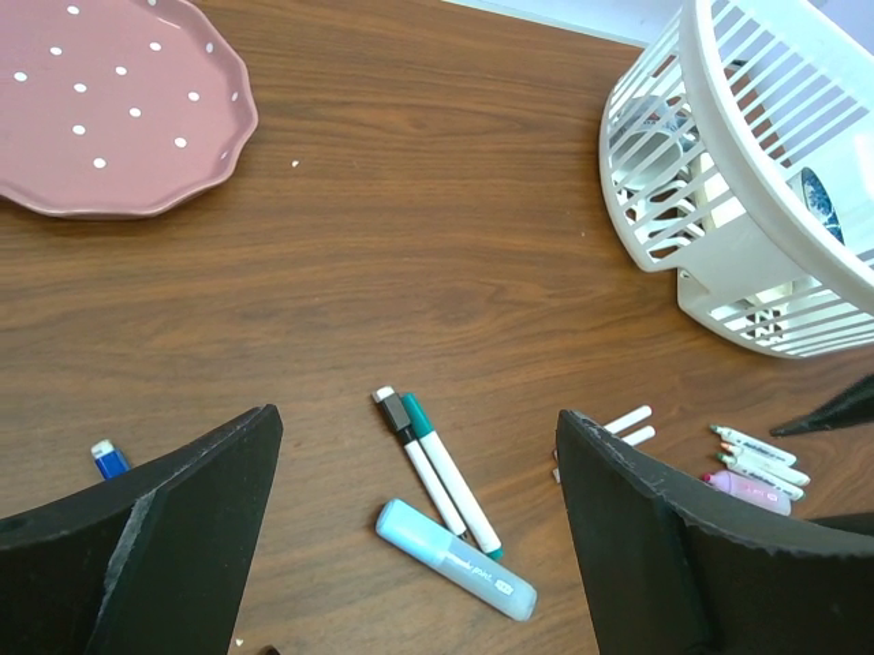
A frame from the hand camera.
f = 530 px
Question: What depth would a depth sensor at the camera report for the pink highlighter seen at [729, 478]?
1: 88.4 centimeters 2: 45.8 centimeters 3: 23.7 centimeters 4: 170.5 centimeters
Answer: 2

Question: I'm wondering whether the blue highlighter seen at [402, 526] is less wide than 1 centimeter.
1: Yes 2: No
Answer: 2

